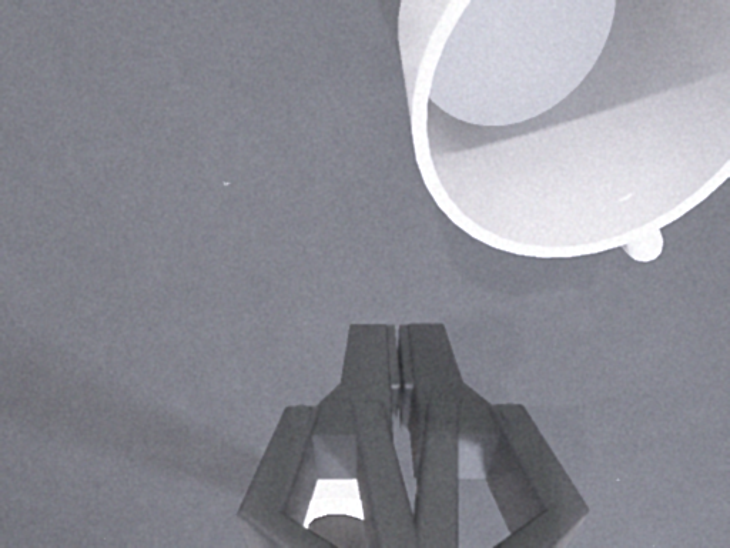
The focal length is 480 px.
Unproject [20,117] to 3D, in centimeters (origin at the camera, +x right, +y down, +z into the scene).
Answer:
(-15.0, -6.8, 20.9)

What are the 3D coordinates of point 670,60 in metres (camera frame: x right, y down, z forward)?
(0.091, -0.063, 0.143)

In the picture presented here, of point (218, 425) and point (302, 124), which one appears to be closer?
point (302, 124)

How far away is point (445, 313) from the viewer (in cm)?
27.6

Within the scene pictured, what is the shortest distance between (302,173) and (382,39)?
0.068 m

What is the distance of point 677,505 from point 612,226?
39.8 cm

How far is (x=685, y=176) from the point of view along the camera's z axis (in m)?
0.127

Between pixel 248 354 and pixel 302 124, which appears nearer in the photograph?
pixel 302 124

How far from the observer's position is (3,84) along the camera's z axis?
201 mm

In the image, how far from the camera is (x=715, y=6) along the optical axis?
119mm

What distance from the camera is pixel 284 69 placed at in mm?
195

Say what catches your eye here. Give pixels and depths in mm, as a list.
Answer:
- mug (568, 116): 186 mm

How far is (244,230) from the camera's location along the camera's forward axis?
244 mm

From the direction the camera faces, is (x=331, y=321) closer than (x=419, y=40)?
No

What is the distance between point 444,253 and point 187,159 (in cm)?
13.3

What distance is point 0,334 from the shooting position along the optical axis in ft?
0.965

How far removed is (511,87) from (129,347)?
0.261m

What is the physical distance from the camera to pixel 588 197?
14.8 cm
